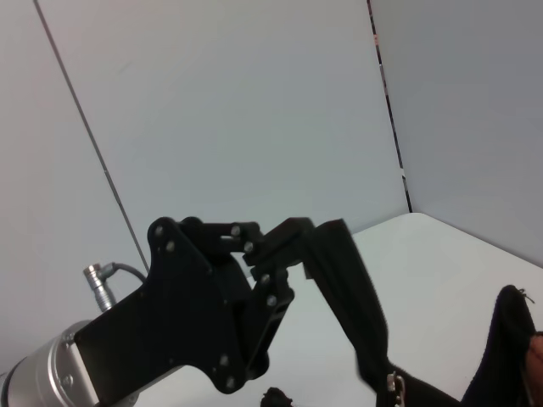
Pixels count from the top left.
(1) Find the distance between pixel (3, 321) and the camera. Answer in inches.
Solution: Estimated at 25.5 in.
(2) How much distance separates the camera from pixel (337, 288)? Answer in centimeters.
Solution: Estimated at 18.7 cm.
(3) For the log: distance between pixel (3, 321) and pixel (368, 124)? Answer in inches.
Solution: ~21.3 in
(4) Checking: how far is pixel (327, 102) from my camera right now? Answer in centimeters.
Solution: It's about 69.6 cm away.
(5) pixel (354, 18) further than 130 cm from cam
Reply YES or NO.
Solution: NO
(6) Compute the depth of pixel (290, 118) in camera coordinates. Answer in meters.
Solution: I'd estimate 0.687 m.
